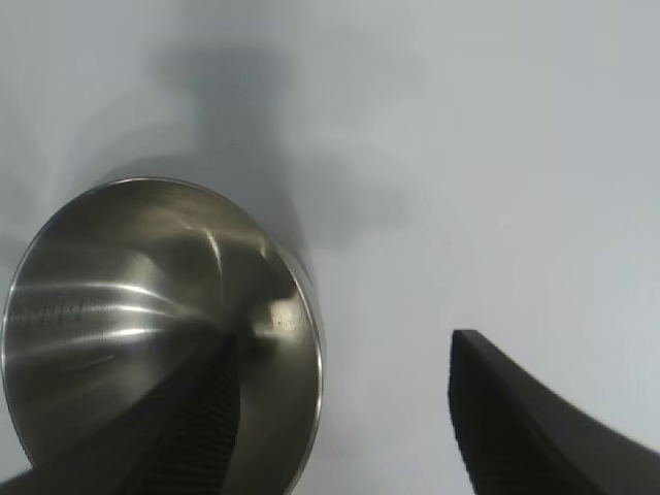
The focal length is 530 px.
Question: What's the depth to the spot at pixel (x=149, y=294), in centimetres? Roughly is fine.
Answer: 36 cm

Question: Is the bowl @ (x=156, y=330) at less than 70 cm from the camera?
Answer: Yes

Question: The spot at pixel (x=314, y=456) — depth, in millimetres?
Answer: 346 mm

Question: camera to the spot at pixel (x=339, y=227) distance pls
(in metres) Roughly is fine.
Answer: 0.35 m

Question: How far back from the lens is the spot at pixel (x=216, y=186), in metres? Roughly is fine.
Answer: 0.37 m

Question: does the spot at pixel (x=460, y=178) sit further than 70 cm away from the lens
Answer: No

